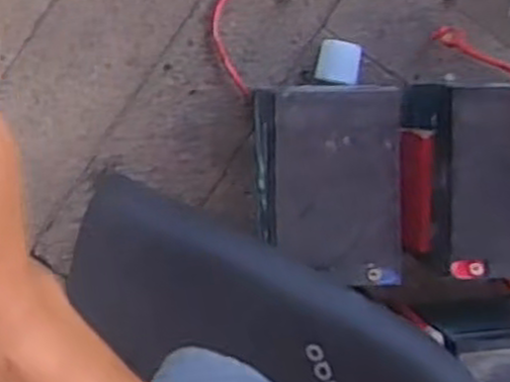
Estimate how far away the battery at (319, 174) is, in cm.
65.0
